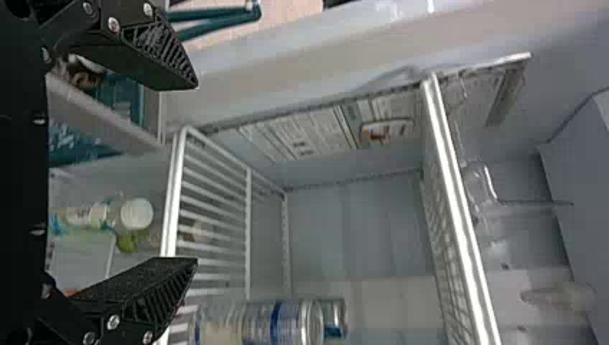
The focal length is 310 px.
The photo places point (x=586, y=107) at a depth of 39.1 cm.
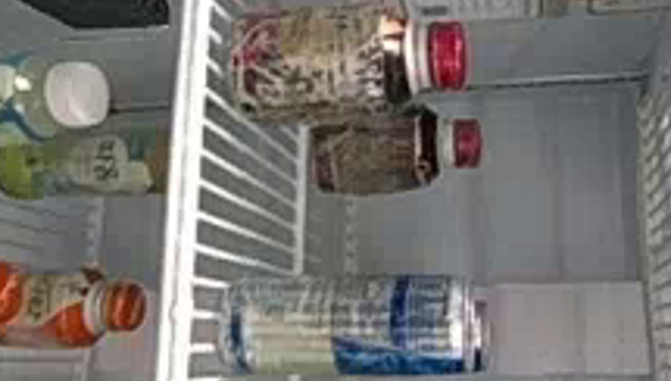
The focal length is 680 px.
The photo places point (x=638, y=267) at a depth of 60.0 cm.
